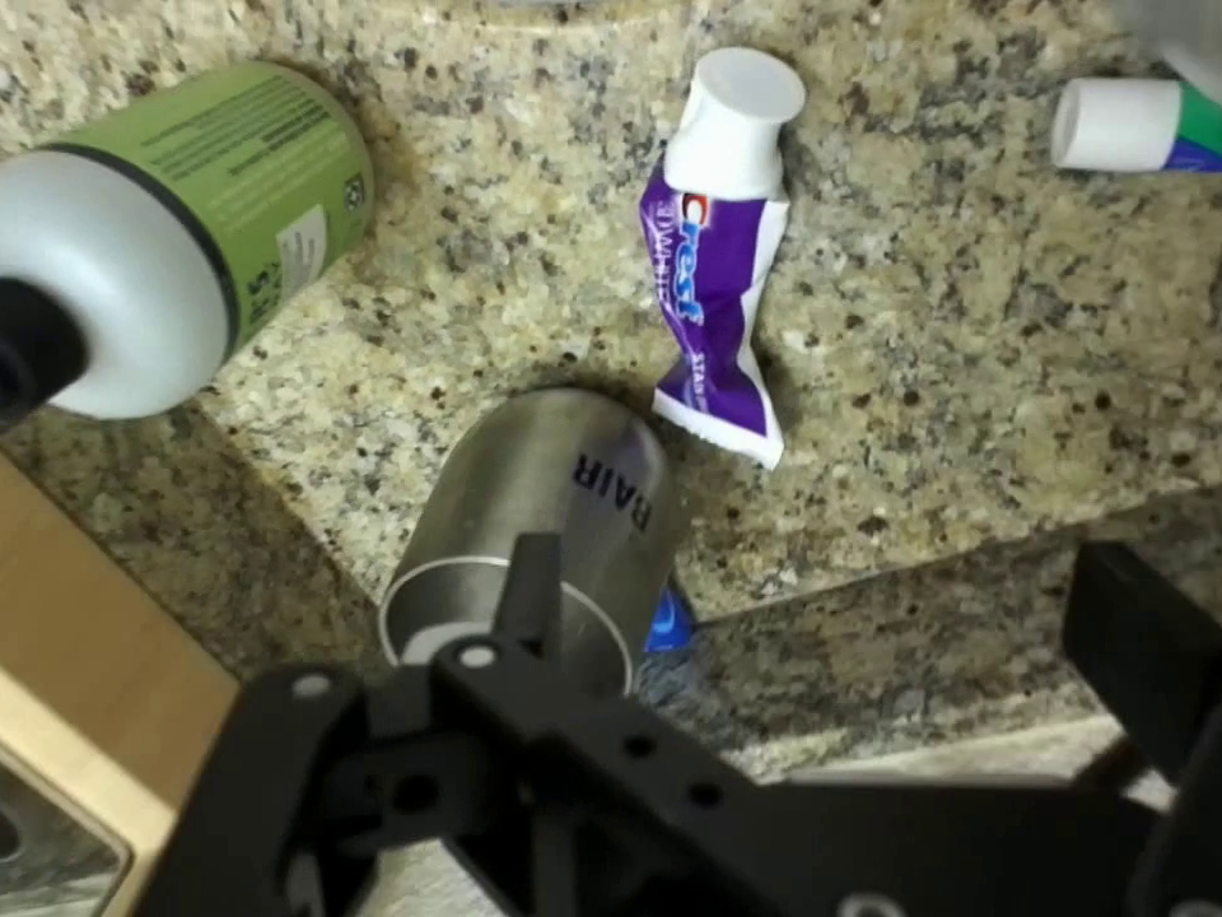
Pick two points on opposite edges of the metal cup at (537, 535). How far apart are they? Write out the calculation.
Real size ~ 8.3 cm
Endpoints: (421, 512), (672, 562)
Size in pixels = sqrt((672 - 421)**2 + (562 - 512)**2) = 256 px
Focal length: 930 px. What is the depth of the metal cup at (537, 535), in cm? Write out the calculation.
Depth = focal length * real size / size in pixels = 930 * 8.3 / 256 = 30.2 cm
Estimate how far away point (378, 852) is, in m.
0.12
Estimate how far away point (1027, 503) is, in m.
0.34
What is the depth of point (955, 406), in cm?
32.6
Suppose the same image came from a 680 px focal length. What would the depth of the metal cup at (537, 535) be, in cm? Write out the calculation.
Depth = focal length * real size / size in pixels = 680 * 8.3 / 256 = 22.0 cm
